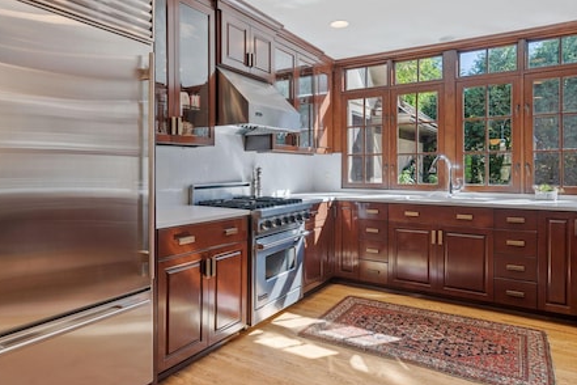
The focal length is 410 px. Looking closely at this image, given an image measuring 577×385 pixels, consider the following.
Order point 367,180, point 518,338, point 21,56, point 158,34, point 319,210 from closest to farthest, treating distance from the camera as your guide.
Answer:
point 21,56 < point 158,34 < point 518,338 < point 319,210 < point 367,180

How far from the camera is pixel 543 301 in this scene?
3.46m

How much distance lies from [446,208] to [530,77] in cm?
160

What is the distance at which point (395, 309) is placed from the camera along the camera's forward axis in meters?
3.61

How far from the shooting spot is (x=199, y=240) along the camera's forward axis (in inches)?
97.7

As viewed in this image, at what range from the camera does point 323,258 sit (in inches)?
162

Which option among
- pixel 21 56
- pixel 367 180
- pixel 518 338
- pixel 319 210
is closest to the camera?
pixel 21 56

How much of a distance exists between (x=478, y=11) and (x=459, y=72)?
1.00 meters

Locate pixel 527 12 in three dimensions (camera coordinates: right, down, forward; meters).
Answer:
(2.02, -1.53, 3.52)

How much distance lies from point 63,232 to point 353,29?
319 cm

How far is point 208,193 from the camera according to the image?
3455mm

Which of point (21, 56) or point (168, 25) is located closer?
point (21, 56)

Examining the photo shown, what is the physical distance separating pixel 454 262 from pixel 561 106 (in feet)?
5.95

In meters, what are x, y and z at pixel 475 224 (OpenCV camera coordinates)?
(1.62, 0.27, 3.68)

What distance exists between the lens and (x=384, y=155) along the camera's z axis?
190 inches

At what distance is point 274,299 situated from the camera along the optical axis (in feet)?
10.7

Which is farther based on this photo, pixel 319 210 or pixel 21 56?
pixel 319 210

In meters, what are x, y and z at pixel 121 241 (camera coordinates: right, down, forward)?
(-0.81, 0.23, 1.93)

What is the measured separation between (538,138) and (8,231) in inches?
173

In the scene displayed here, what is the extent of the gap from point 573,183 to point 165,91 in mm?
3764

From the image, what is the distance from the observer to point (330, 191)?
16.7 feet

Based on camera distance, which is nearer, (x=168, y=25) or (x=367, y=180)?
(x=168, y=25)

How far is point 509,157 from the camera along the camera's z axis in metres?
4.22
